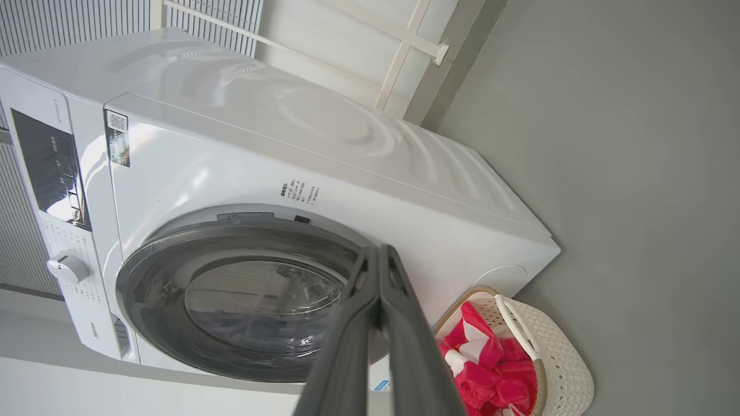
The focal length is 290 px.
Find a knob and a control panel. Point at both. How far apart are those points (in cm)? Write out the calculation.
Knob: at (69, 268), depth ≈ 40.8 cm
Control panel: at (49, 167), depth ≈ 33.8 cm
Difference in the image plane ≈ 14.3 cm
Depth difference = 40.8 - 33.8 = 7.0 cm
Straight-line distance = √(difference in the image plane² + depth difference²) = √(14.3² + 7.0²) = 15.9 cm
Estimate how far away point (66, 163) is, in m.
0.34
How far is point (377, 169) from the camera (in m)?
0.45
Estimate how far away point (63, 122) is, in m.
0.31
